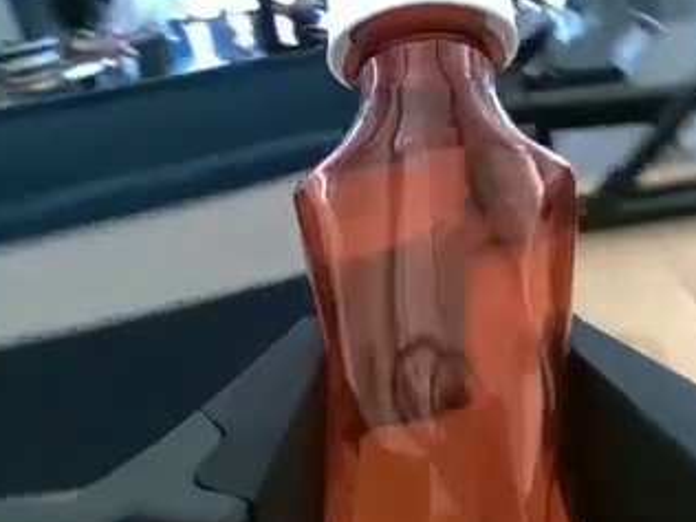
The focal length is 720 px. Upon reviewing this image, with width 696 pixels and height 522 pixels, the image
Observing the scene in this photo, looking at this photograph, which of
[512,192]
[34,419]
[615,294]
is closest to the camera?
[512,192]

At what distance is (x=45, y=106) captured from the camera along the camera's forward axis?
455mm

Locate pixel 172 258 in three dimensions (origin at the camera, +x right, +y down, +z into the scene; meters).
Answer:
(-0.052, -0.001, 0.213)

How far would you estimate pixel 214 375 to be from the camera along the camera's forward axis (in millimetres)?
235

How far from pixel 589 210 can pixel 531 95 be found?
1.239 ft

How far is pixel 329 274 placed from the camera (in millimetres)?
86

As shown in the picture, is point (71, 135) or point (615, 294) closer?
point (71, 135)

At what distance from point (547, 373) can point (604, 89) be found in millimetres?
1023

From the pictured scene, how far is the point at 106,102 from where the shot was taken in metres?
0.454

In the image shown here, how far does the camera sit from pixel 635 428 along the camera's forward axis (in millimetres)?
75

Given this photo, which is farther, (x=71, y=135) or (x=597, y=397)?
(x=71, y=135)

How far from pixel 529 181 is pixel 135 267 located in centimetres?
15.5

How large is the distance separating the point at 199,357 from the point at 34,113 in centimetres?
30.0

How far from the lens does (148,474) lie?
6.4 cm

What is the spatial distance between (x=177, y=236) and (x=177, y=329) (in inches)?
1.28

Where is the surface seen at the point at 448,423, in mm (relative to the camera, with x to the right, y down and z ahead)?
(11, 18, 82)

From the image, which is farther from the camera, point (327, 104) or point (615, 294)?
point (615, 294)

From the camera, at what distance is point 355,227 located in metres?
0.085

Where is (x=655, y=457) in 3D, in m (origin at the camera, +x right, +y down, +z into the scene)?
(0.031, 0.019, 0.072)

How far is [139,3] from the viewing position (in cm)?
417.4

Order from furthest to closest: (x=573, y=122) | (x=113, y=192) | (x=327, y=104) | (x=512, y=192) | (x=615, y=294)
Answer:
(x=573, y=122)
(x=615, y=294)
(x=327, y=104)
(x=113, y=192)
(x=512, y=192)

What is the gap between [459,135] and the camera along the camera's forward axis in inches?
3.36

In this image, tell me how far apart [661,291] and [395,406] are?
57.4 centimetres
